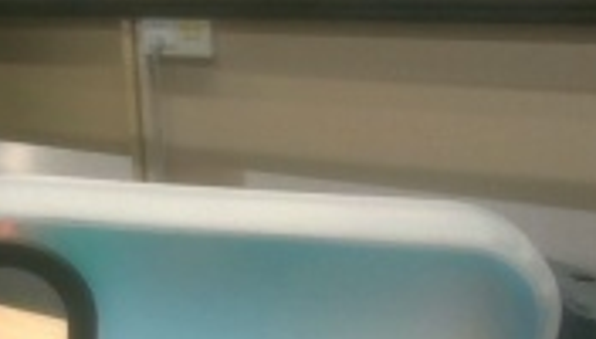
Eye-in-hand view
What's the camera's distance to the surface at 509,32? about 4.9 feet
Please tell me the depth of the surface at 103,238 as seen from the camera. about 0.2 feet
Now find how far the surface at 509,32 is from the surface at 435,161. about 0.9 feet
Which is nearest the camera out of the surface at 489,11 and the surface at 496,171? the surface at 489,11
